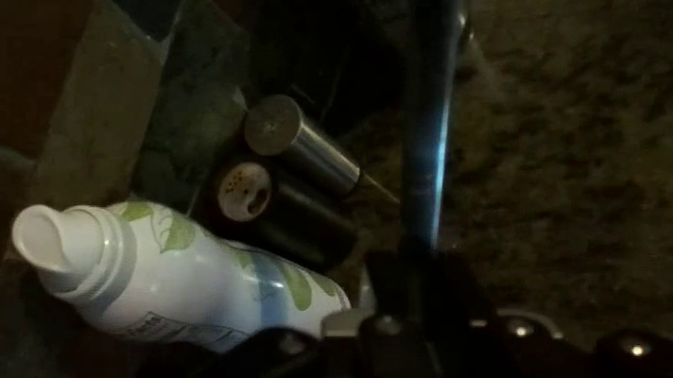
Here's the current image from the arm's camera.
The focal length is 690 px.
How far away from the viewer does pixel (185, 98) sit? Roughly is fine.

12in or so.

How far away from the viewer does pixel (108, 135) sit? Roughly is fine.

11in or so.

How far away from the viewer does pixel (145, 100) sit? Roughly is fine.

11in or so.

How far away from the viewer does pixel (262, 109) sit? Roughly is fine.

14in or so.

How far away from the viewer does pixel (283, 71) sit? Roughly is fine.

15in or so.

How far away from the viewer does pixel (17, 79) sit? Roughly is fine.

9in or so.

